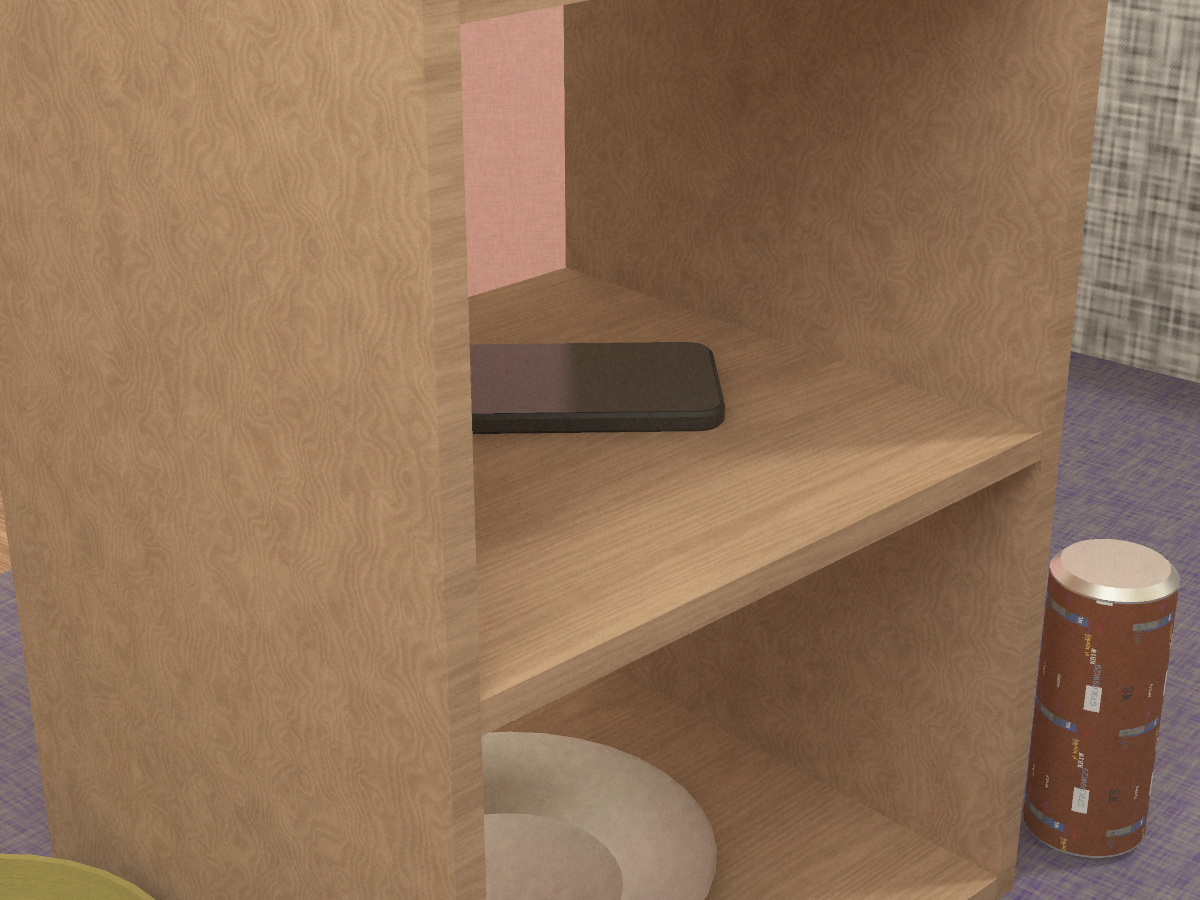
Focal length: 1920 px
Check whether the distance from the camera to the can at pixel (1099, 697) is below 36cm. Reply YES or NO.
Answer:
NO.
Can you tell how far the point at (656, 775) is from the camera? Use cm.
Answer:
84.0
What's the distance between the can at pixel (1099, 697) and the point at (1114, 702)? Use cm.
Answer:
0.7
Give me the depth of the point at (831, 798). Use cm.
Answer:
86.1
